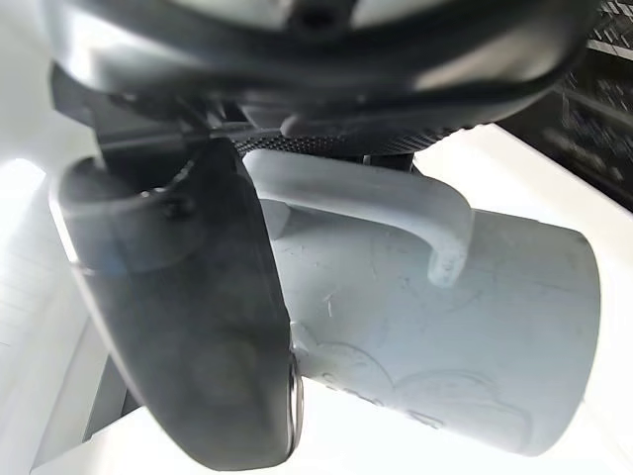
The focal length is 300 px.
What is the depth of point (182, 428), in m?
0.07
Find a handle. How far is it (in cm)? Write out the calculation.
Pixel: (420, 205)
Edge pixels: (271, 150), (468, 248)
Apparent span = √((468 - 271)² + (248 - 150)²) = 220 px
Real span ≈ 5.3 cm
Distance from the camera = focal length × real span / apparent span = 300 × 5.3 / 220 = 7.2 cm
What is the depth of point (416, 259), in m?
0.08
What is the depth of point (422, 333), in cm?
7.6
